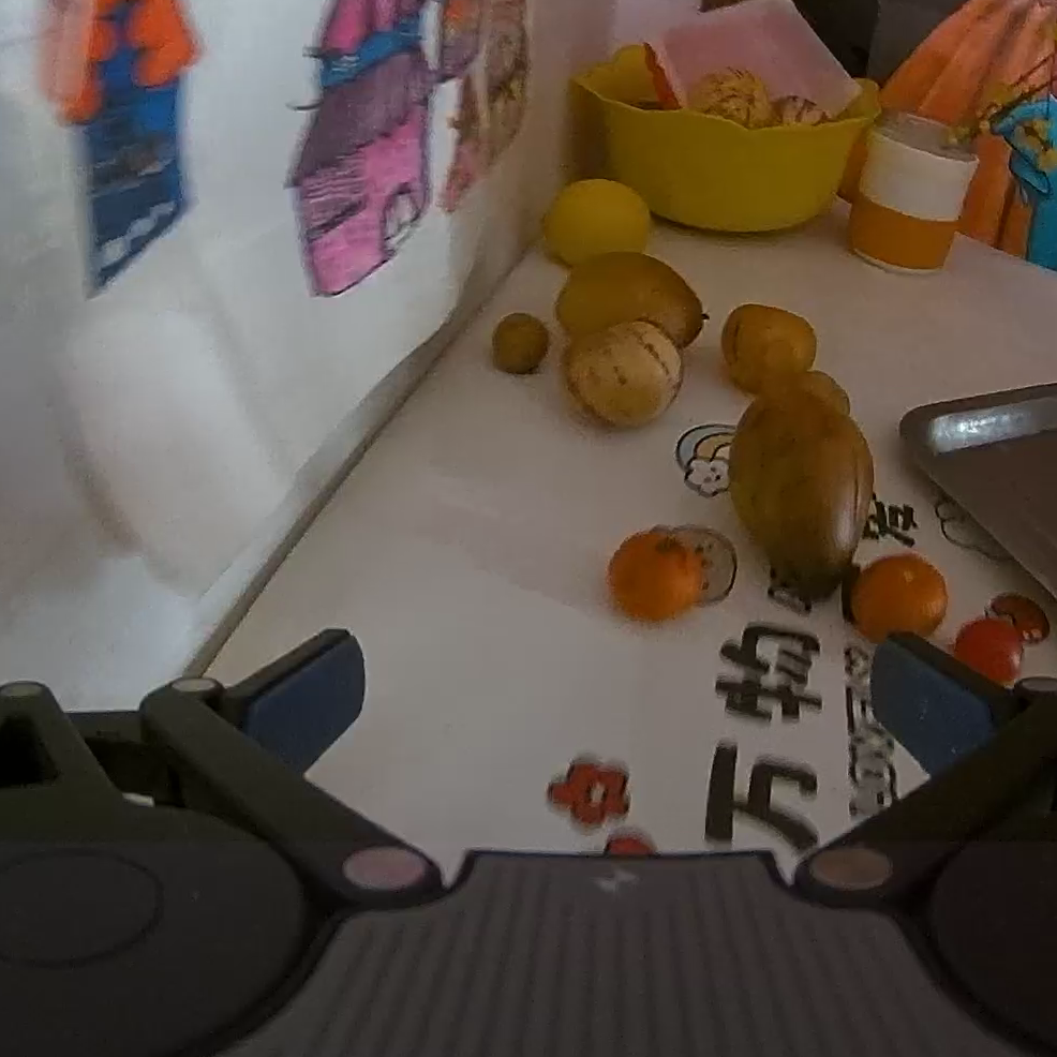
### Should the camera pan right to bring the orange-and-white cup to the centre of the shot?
yes

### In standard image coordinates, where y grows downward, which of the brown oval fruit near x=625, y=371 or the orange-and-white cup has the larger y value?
the brown oval fruit

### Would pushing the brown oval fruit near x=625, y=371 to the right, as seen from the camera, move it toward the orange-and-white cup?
yes

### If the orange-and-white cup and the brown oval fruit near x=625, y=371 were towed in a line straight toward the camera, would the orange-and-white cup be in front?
no

